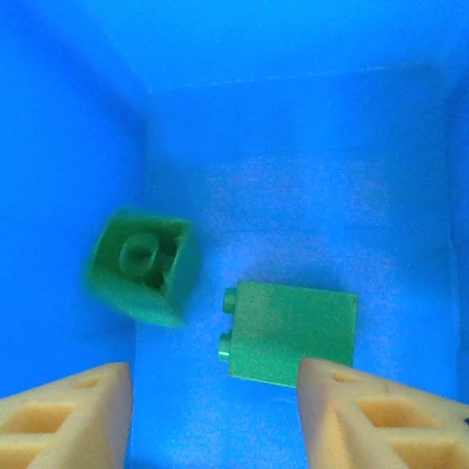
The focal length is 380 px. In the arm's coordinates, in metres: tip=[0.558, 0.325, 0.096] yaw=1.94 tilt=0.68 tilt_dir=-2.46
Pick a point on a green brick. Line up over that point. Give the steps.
Green brick: pixel (284, 324)
Spot straight below the gripper: (239, 363)
Offset right in the image ≈ 0.015 m
Offset up in the image ≈ 0.011 m
Image right, in the arm's axes = (cos(yaw), sin(yaw)) = (cos(1.94), sin(1.94)) = (-0.361, 0.933)
Image up, in the arm's axes = (-sin(yaw), cos(yaw)) = (-0.933, -0.361)
Move = offset right · image right + offset up · image up = 0.015 · (-0.361, 0.933) + 0.011 · (-0.933, -0.361) = (-0.016, 0.010) m
New position = tip + move = (0.558, 0.325) + (-0.016, 0.010) = (0.542, 0.335) m
Length of the move = √((-0.016)² + 0.010²) = 0.019 m
Lined up before moving (within 0.02 m)? 0.019 < 0.02, so yes
